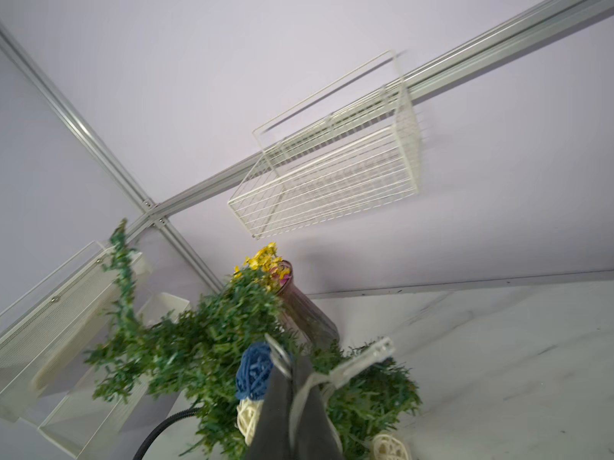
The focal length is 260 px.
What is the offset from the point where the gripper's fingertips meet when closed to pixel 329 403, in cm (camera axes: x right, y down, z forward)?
(2.2, 7.0, 9.7)

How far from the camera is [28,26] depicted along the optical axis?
1.694ft

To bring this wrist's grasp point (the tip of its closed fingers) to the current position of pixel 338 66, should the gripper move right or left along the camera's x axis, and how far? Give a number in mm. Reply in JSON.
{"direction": "right", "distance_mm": 52}

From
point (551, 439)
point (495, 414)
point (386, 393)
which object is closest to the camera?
point (386, 393)

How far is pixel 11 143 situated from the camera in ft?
1.737

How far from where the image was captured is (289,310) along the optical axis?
1.639 ft

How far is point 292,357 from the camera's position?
0.092 meters

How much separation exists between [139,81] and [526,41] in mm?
644

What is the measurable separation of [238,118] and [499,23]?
0.403 m

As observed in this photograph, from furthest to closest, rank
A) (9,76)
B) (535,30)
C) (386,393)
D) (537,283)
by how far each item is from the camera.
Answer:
(9,76), (537,283), (535,30), (386,393)

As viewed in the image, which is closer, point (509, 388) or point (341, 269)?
point (509, 388)

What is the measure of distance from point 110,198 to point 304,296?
23.39 inches

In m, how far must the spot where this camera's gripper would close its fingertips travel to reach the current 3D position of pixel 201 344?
0.095

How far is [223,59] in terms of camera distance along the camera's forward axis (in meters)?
0.433

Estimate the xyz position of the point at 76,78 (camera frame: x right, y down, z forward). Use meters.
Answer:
(-0.541, -0.331, 0.562)

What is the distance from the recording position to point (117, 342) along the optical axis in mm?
141

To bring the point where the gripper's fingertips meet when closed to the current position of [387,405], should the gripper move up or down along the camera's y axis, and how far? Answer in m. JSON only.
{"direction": "down", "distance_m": 0.089}

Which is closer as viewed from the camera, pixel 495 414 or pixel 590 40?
pixel 590 40

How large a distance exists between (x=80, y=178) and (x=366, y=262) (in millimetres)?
755

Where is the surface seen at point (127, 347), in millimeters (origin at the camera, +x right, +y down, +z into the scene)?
(-102, 62, 141)

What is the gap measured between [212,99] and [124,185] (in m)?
0.419

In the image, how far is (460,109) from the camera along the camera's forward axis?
0.389 meters

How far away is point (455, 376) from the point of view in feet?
1.445

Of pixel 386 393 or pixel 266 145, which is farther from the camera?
pixel 266 145

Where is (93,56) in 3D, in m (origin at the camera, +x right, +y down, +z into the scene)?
(-0.457, -0.346, 0.512)

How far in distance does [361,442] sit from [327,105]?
41.4 centimetres

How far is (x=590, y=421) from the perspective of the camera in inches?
13.48
